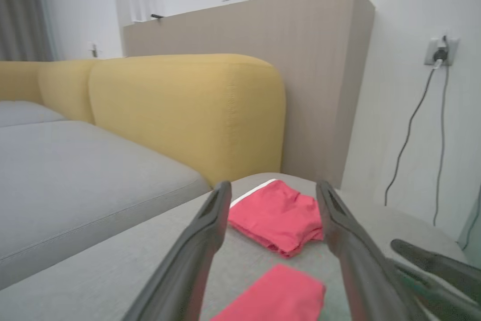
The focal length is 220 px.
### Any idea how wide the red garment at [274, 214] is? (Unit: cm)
15.0 centimeters

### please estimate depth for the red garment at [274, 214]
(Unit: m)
0.334 meters

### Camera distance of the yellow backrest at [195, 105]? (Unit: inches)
26.0 inches

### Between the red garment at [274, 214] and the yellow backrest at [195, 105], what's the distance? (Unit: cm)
48.4 centimeters

